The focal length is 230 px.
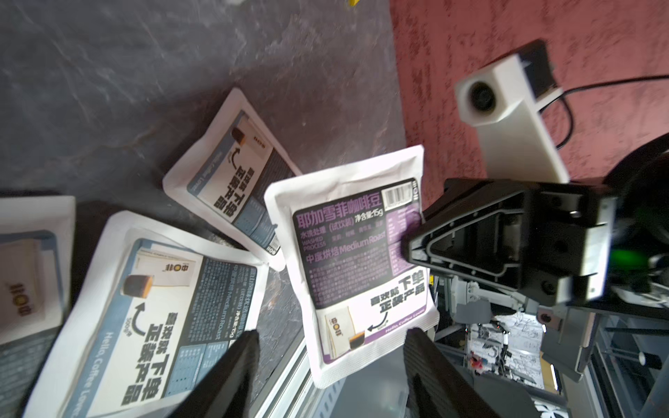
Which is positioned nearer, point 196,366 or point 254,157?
point 196,366

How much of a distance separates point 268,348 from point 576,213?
25.3 centimetres

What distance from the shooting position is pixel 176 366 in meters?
0.140

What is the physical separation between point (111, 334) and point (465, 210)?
0.203m

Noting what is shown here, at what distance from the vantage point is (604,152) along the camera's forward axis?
0.478 m

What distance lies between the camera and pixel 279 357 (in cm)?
23.6

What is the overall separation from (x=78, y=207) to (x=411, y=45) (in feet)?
2.099

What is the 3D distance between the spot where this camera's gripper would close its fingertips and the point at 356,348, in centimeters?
6.0

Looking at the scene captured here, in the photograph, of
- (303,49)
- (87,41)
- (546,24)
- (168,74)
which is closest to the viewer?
(87,41)

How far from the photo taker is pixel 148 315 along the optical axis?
12.9 centimetres

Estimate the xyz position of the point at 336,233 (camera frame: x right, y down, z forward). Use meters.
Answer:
(0.002, 0.014, 0.129)

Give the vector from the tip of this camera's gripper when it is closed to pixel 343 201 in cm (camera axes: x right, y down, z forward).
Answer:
(0.6, -5.3, 3.4)

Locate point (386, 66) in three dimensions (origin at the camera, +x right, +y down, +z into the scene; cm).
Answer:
(11.0, -26.7, 47.4)

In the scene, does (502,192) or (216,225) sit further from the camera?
(216,225)

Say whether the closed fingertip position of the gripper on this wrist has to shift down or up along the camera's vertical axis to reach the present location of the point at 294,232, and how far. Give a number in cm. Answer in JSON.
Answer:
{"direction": "up", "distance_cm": 3.8}

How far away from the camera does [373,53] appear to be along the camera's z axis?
0.420 metres

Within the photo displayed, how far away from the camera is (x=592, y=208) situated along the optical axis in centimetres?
12.9

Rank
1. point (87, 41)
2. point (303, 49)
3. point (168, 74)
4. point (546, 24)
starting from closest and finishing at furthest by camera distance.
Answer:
point (87, 41) < point (168, 74) < point (303, 49) < point (546, 24)

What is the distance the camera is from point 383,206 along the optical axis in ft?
0.459

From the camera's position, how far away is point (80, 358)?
107mm

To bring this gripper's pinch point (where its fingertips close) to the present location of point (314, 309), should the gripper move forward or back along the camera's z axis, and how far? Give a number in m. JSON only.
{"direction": "forward", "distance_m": 0.033}

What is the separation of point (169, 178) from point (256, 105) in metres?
0.099

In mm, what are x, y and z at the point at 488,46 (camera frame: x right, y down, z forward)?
(325, -312, 486)

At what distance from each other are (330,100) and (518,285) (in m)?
0.267

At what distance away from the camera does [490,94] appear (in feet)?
0.501

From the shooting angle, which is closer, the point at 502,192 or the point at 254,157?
the point at 502,192

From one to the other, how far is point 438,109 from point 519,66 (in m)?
0.495
